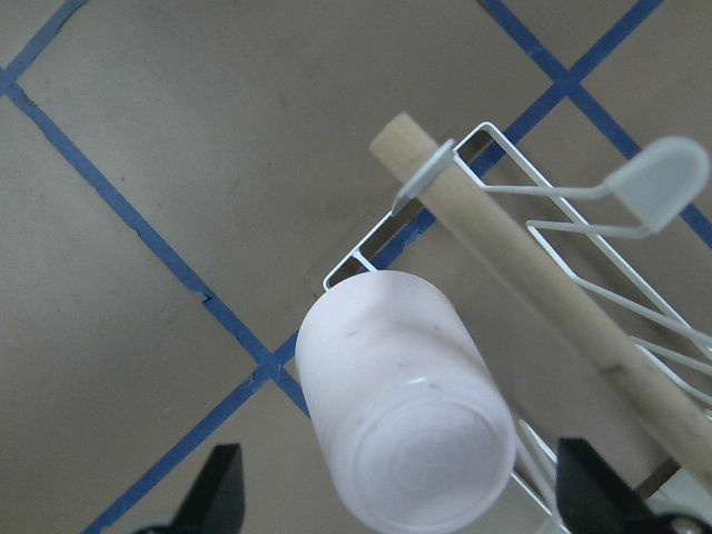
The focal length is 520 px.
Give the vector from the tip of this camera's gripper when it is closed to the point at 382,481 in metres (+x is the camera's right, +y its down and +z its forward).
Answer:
(-0.005, 0.006, -0.007)

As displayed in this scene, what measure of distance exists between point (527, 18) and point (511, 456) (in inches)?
9.75

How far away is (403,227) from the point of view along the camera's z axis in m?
0.305

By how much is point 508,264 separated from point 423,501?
7.8cm

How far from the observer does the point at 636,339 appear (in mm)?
300

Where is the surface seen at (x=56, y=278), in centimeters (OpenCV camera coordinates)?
(-18.7, 0.7, 31.9)

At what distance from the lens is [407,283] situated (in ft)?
0.705

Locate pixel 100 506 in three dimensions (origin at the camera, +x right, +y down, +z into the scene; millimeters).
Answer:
(-162, 151, 325)

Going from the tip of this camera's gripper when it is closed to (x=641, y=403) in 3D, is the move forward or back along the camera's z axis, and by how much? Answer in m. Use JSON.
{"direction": "back", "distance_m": 0.029}

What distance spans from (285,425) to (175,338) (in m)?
0.086

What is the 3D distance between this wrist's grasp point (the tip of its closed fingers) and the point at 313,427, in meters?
0.164

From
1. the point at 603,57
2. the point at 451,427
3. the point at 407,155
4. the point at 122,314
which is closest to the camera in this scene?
the point at 407,155

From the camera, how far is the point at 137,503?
323mm

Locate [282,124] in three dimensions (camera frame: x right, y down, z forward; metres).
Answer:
(-0.045, -0.085, 0.307)

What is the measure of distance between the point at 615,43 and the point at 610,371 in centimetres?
23.9

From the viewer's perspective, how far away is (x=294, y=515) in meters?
0.318

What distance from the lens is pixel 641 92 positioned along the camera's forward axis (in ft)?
0.967

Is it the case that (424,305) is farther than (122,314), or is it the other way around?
(122,314)

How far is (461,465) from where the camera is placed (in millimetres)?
156

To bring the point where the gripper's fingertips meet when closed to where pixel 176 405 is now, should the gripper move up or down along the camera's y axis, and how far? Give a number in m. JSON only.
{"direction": "down", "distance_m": 0.028}

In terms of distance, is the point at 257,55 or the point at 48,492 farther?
the point at 48,492

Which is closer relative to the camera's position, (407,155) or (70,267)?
(407,155)

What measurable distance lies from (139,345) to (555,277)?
0.267 metres

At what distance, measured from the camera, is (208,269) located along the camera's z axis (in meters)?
0.314

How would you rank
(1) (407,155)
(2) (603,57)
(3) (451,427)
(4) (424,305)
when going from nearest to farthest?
1. (1) (407,155)
2. (3) (451,427)
3. (4) (424,305)
4. (2) (603,57)

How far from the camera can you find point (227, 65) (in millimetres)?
307

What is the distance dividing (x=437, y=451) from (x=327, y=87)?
224 mm
